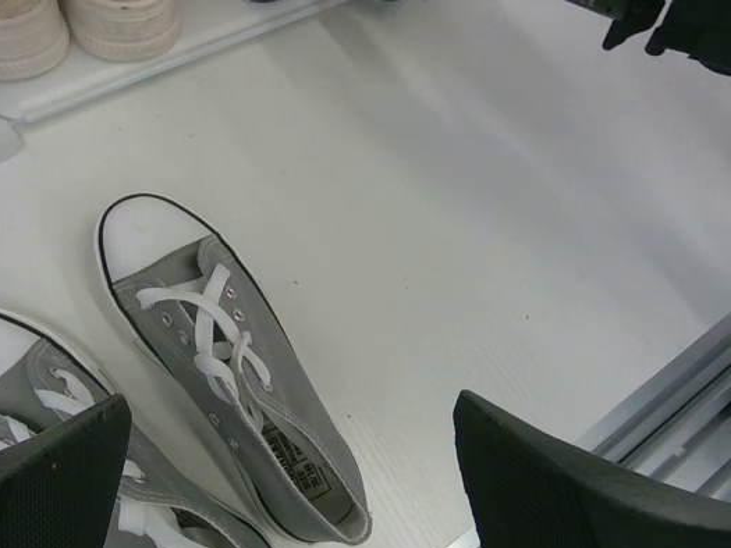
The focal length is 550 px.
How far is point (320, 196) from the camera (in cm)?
40.9
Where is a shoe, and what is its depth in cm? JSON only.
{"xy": [194, 306], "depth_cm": 30.9}
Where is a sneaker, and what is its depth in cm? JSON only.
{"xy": [4, 41], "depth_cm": 34.7}
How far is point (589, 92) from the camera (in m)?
0.483
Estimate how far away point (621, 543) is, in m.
0.071
